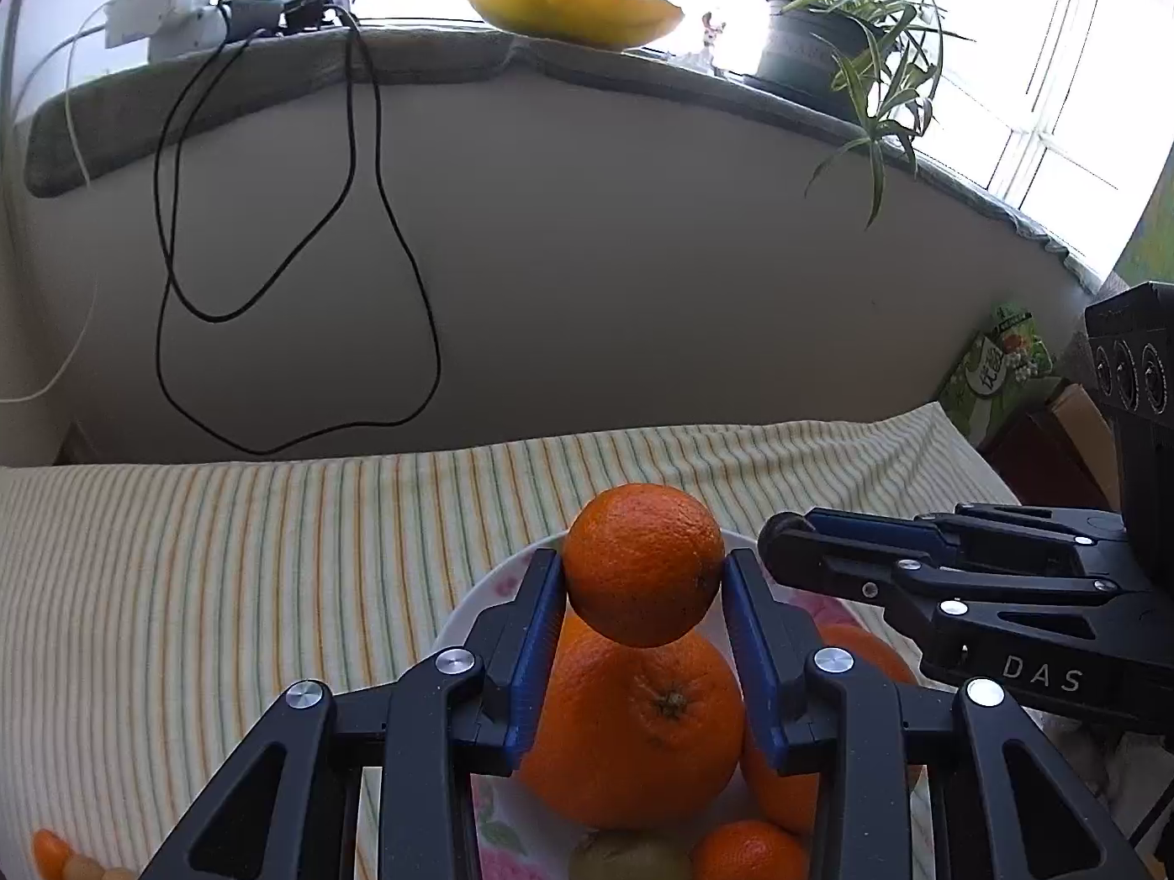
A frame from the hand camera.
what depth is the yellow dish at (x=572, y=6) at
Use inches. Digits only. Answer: 10.2
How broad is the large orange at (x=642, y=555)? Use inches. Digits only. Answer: 1.3
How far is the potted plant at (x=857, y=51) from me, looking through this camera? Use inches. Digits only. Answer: 12.0
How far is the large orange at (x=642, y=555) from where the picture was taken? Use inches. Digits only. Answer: 3.8
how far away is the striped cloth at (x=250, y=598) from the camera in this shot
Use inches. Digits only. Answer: 6.2
